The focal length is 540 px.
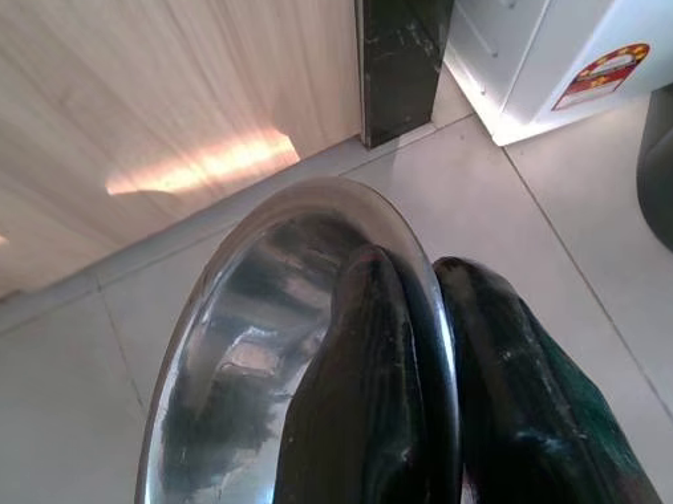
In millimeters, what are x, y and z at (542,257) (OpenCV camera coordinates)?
(289, 9, 735)

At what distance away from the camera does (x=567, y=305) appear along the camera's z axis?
0.719m

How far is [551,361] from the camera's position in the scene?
0.065 metres

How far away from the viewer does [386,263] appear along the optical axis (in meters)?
0.087

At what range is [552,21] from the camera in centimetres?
50.3

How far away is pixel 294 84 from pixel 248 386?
0.457 meters

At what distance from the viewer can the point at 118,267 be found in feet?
2.392

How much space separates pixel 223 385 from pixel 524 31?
0.521m

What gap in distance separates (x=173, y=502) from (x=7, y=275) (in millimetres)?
610

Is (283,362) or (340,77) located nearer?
(283,362)

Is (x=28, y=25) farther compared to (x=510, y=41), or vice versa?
(x=510, y=41)

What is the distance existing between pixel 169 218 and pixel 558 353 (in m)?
0.703

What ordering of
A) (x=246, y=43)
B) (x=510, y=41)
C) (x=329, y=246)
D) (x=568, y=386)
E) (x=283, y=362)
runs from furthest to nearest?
1. (x=510, y=41)
2. (x=246, y=43)
3. (x=283, y=362)
4. (x=329, y=246)
5. (x=568, y=386)

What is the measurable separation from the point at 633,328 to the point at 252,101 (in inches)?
22.86

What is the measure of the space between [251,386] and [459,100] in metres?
0.707

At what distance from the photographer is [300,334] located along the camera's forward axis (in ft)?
0.573

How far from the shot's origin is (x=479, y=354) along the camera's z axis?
68mm

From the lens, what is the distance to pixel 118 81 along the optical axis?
45.2cm

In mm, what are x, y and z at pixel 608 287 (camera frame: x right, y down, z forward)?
(380, 50, 724)

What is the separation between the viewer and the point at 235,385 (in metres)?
0.179

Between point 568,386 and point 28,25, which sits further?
point 28,25

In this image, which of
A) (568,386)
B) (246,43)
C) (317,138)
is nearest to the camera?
(568,386)

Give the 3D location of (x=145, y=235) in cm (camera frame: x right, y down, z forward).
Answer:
(-26.0, -2.2, 73.2)
